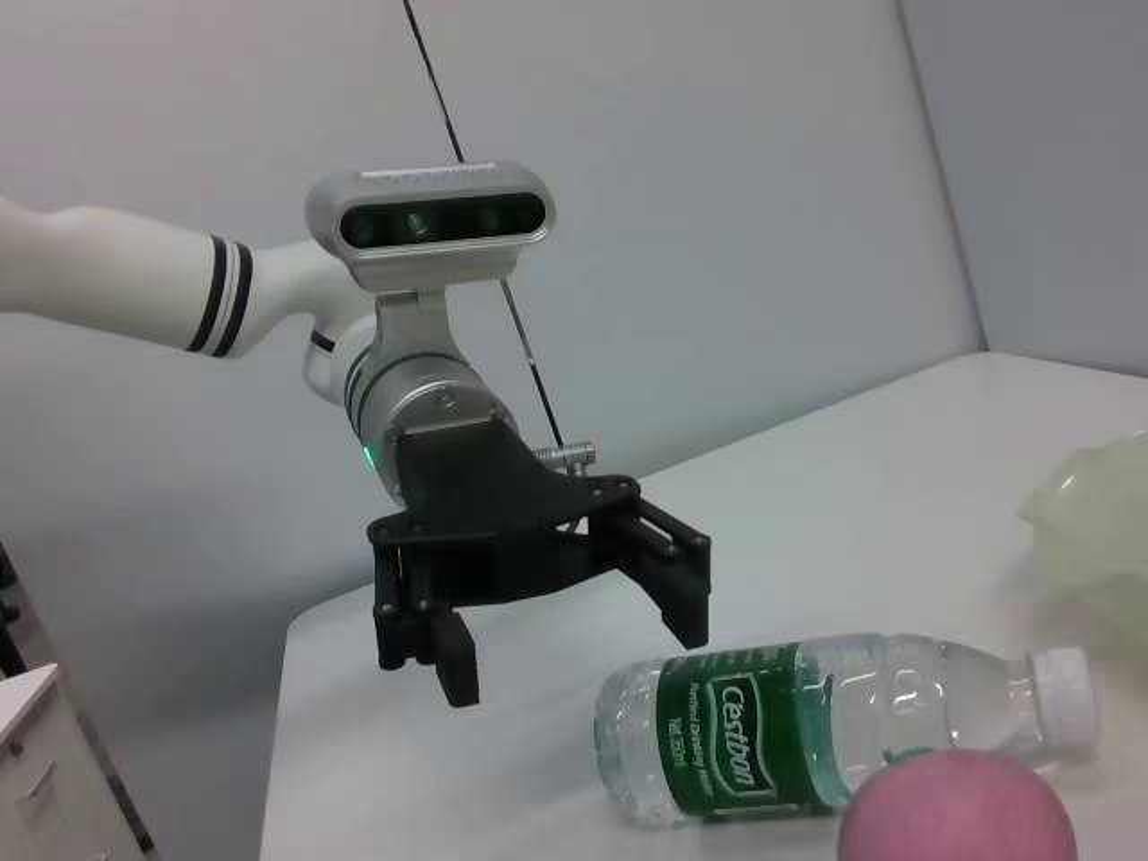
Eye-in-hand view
If this photo is mirrored horizontally, which side of the white cap at (x=1069, y=716) will the bottle at (x=775, y=725) be on, right or left? Return JSON. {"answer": "right"}
Hit the white cap at (x=1069, y=716) from its left side, as seen in the image: would it move toward the picture's middle? Return JSON. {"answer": "no"}
